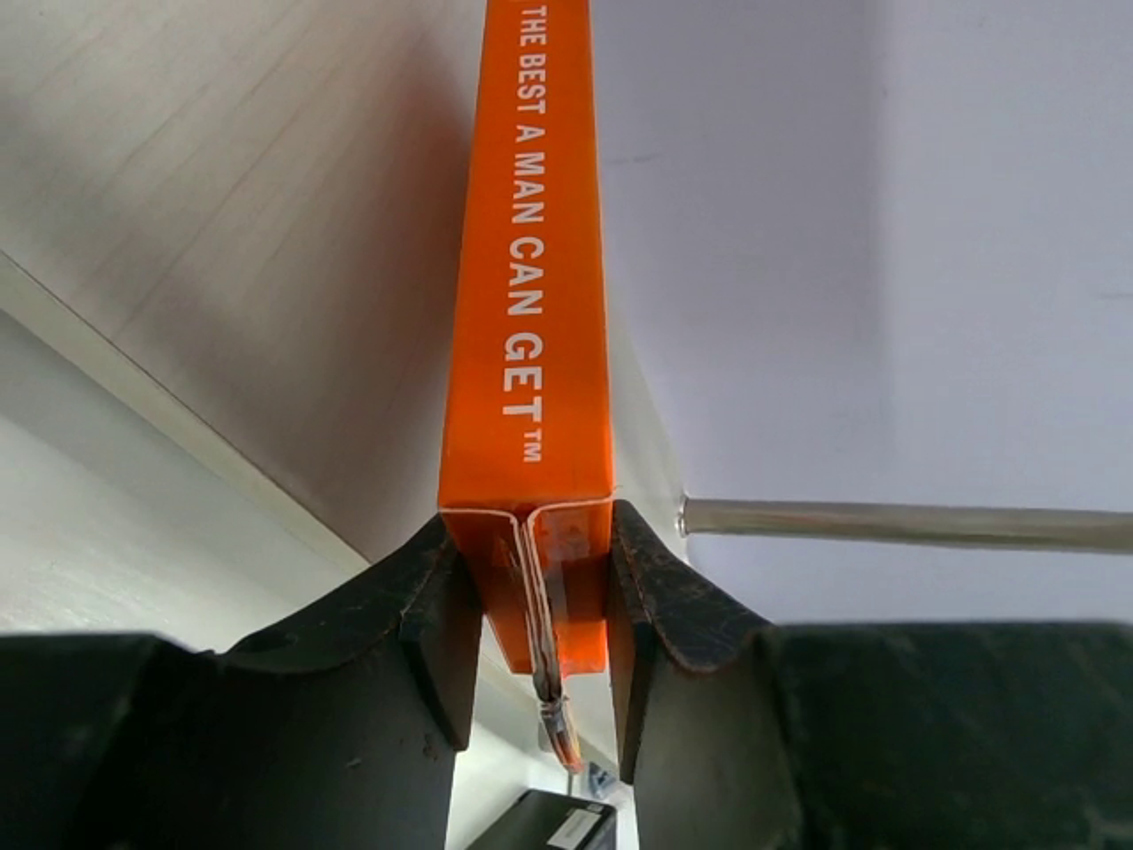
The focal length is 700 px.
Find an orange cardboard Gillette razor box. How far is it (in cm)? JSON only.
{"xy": [528, 455], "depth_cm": 10.1}
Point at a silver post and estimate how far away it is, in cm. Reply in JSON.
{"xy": [882, 523], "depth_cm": 43.1}
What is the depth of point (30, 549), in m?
0.16
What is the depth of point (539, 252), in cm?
12.0
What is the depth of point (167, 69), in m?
0.13
